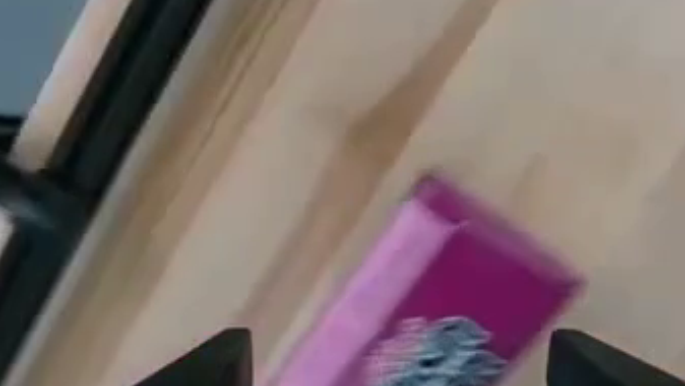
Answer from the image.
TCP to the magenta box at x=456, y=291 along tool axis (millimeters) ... 28
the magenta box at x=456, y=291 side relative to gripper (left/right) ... right
